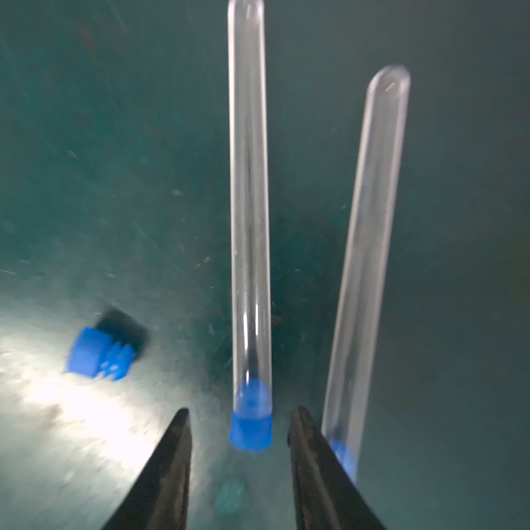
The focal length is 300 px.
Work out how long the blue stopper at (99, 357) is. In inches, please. 0.9
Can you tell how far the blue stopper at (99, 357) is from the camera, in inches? 4.4
